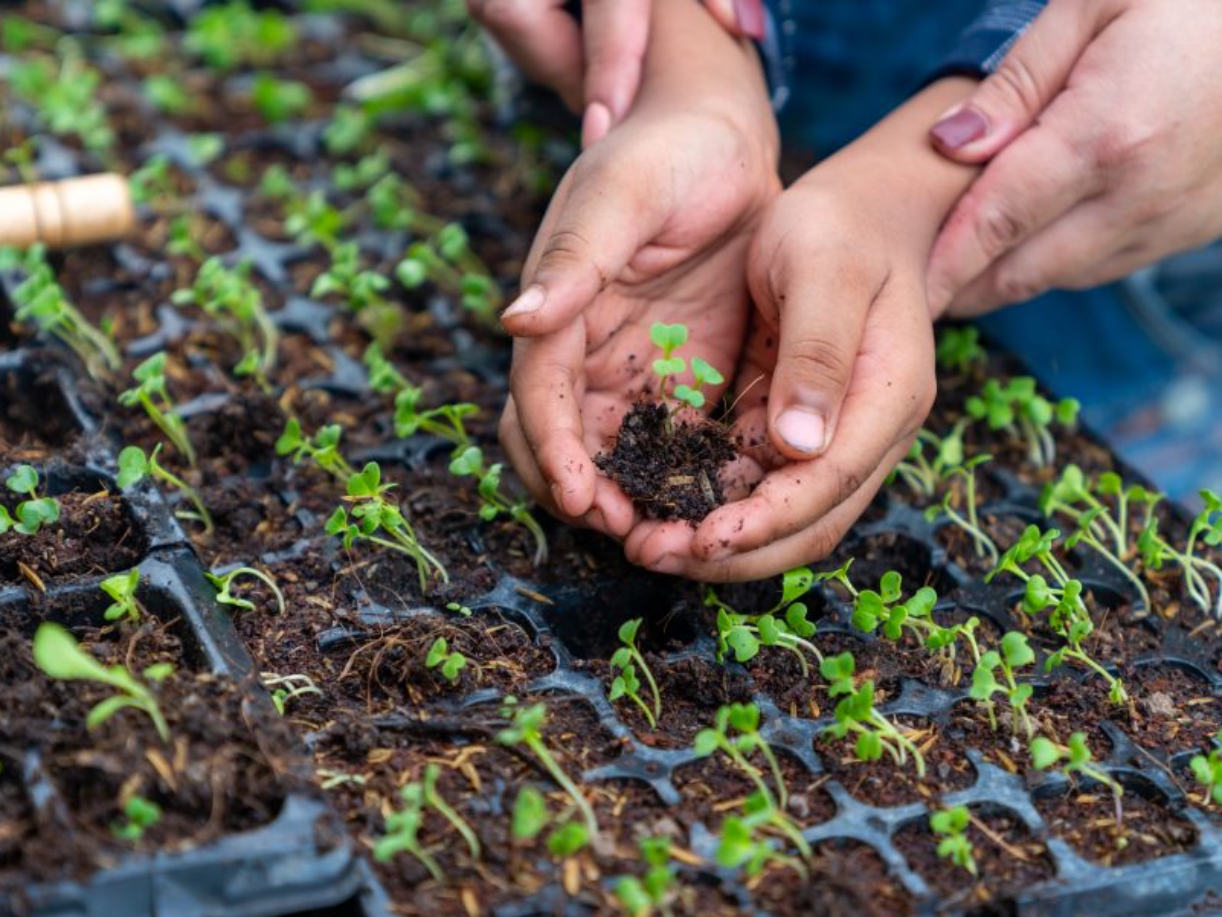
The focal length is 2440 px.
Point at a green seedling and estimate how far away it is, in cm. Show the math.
Position in the image: (1056, 603)
Endpoints: (1019, 537), (1115, 705)
Size in pixels = sqrt((1115 - 1019)**2 + (705 - 537)**2) = 193 px
Actual size ~ 4.6 cm
Depth = focal length * actual size / size in pixels = 2440 * 4.6 / 193 = 58.2 cm
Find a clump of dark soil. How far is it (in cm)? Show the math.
Position in the image: (670, 463)
Endpoints: (615, 441), (720, 482)
Size in pixels = sqrt((720 - 615)**2 + (482 - 441)**2) = 113 px
Actual size ~ 2.7 cm
Depth = focal length * actual size / size in pixels = 2440 * 2.7 / 113 = 58.3 cm
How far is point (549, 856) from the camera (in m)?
0.50
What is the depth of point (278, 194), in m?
0.74
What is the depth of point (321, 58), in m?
0.86
